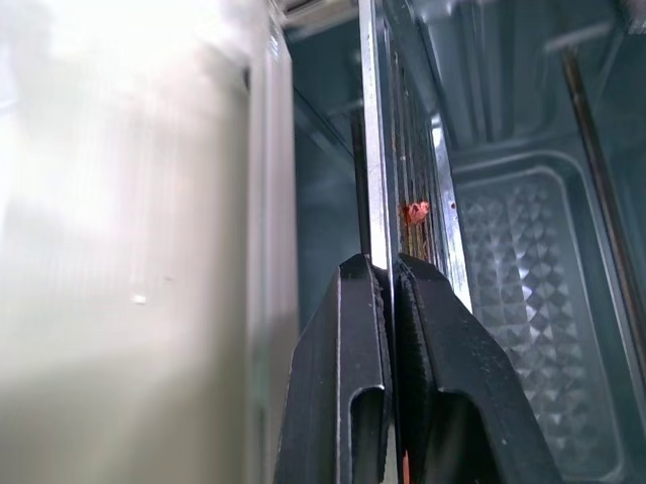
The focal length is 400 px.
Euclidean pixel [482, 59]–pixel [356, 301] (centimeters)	18.4
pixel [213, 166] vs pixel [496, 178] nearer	pixel [213, 166]
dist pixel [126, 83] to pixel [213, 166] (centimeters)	4.8
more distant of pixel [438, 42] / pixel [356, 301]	pixel [438, 42]
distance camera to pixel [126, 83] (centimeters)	16.2
